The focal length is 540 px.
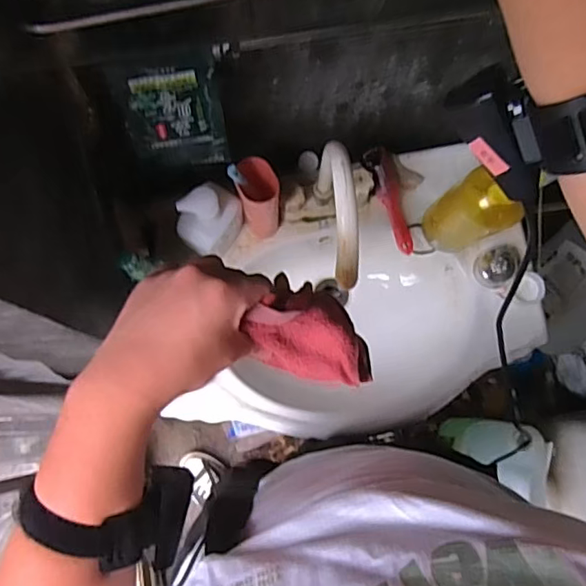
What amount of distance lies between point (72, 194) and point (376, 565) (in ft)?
1.490

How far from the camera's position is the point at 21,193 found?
1.555ft

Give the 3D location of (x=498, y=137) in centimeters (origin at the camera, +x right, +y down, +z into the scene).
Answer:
(10.7, -8.1, 28.3)

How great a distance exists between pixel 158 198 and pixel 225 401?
310 millimetres

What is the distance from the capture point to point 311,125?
0.741 meters

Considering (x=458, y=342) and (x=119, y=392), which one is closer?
(x=119, y=392)

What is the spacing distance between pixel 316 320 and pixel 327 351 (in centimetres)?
2.8

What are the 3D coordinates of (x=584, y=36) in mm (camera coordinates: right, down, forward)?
(116, -102, 215)

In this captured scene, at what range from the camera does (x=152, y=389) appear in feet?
1.178

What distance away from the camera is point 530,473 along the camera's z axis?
3.751 feet

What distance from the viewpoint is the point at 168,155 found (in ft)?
2.073

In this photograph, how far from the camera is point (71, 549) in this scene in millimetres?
336

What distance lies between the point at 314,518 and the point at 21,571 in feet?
0.604

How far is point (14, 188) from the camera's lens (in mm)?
462

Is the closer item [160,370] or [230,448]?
[160,370]

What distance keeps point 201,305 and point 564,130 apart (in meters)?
0.246

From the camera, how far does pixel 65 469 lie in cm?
34.4

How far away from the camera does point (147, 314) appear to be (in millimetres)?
388

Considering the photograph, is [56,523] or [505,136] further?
[56,523]

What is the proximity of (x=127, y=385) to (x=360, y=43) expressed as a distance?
1.502 feet

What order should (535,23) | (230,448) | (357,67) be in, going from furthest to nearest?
1. (230,448)
2. (357,67)
3. (535,23)

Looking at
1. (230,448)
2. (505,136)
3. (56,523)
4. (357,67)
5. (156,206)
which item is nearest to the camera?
(505,136)

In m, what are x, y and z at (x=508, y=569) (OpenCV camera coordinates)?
(0.102, 0.131, 0.257)
